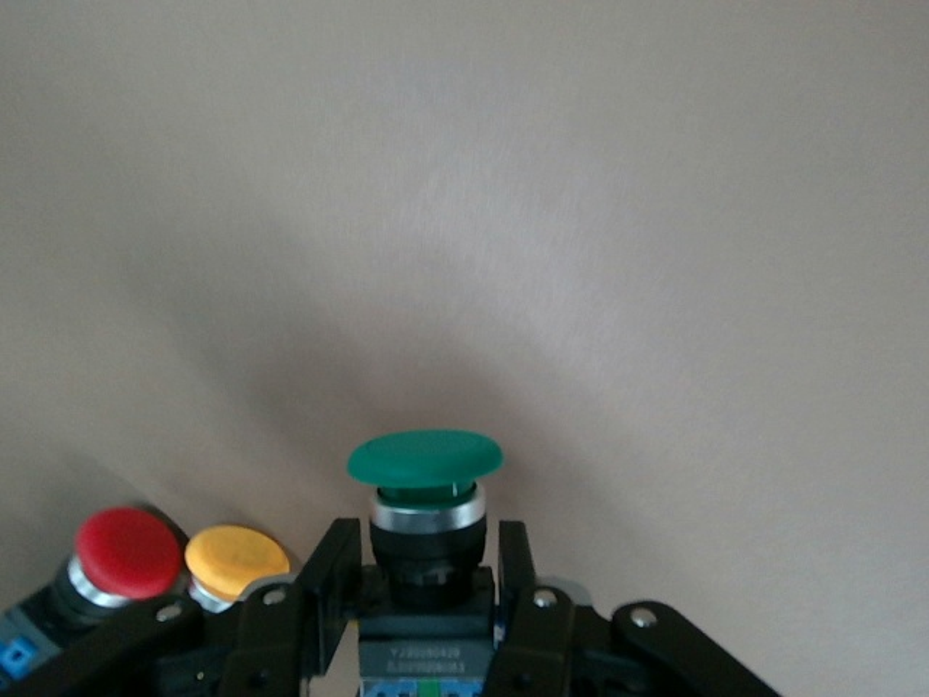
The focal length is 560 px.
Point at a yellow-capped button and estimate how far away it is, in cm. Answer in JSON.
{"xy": [235, 558], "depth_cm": 21.2}
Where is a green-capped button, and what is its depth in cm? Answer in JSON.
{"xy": [424, 459], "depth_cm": 13.9}
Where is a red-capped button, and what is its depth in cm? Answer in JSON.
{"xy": [128, 549], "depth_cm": 20.5}
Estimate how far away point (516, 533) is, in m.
0.147
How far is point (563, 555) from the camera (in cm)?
23.3
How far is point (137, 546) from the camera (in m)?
0.208
